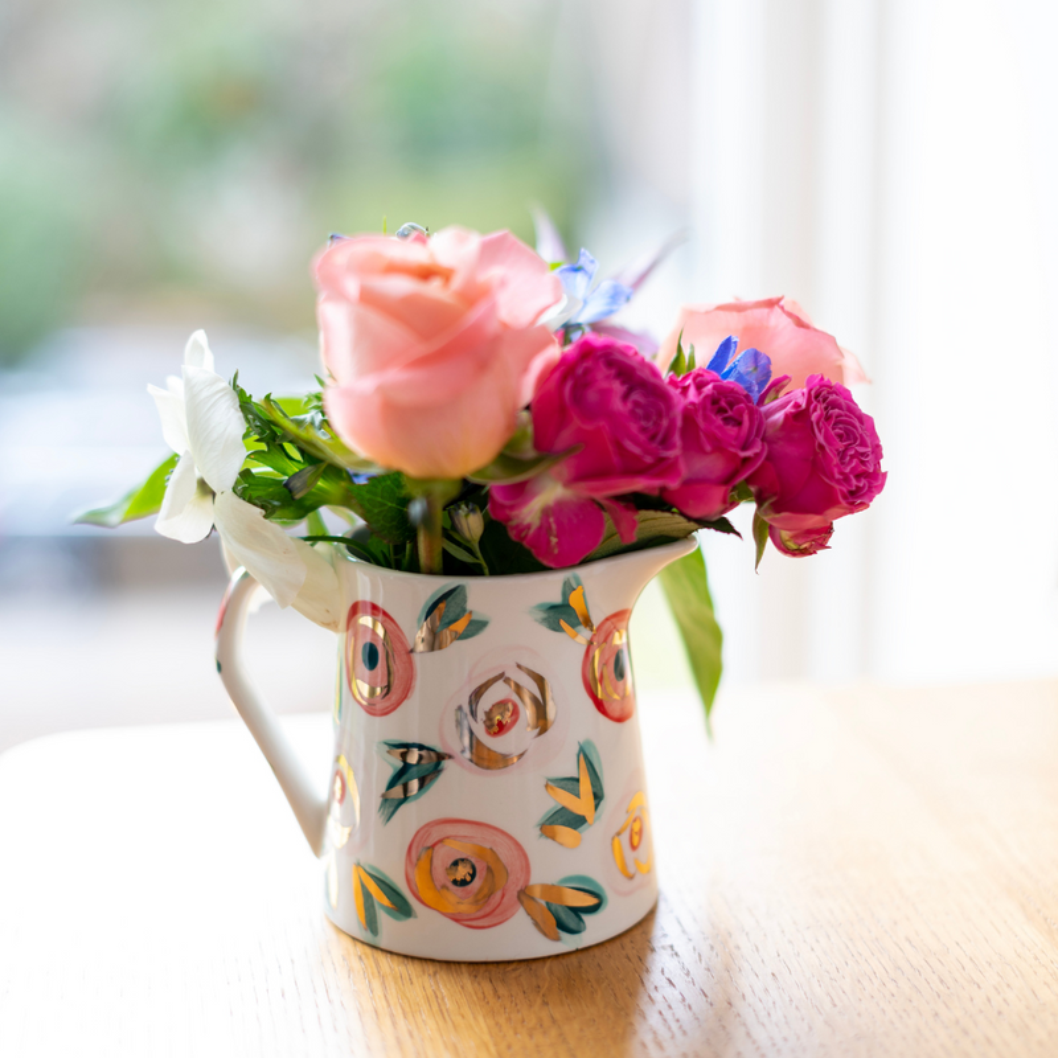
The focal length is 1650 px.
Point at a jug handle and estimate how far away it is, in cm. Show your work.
Pixel: (262, 713)
Opposite edges: (233, 573), (318, 856)
Apparent size = √((318 - 233)² + (856 - 573)²) = 295 px
Physical size ≈ 9.1 cm
Depth = focal length × physical size / apparent size = 1650 × 9.1 / 295 = 50.9 cm
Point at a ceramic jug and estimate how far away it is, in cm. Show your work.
Pixel: (475, 757)
Opposite edges: (431, 578), (523, 955)
Apparent size = √((523 - 431)² + (955 - 578)²) = 388 px
Physical size ≈ 11.1 cm
Depth = focal length × physical size / apparent size = 1650 × 11.1 / 388 = 47.2 cm
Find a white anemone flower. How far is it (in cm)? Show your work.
Pixel: (213, 487)
Opposite edges: (168, 378), (324, 624)
Apparent size = √((324 - 168)² + (624 - 378)²) = 291 px
Physical size ≈ 8.0 cm
Depth = focal length × physical size / apparent size = 1650 × 8.0 / 291 = 45.4 cm
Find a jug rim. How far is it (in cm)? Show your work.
Pixel: (565, 570)
Opposite edges: (348, 562), (697, 546)
Apparent size = √((697 - 348)² + (562 - 546)²) = 349 px
Physical size ≈ 10.1 cm
Depth = focal length × physical size / apparent size = 1650 × 10.1 / 349 = 47.8 cm
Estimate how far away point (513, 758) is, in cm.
46.4
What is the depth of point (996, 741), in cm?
65.1
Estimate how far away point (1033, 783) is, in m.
0.609
